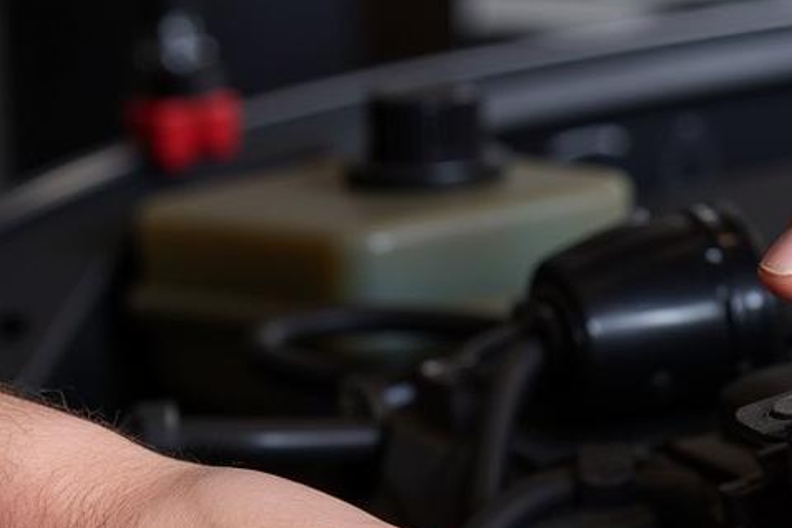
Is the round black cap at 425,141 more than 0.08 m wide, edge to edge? no
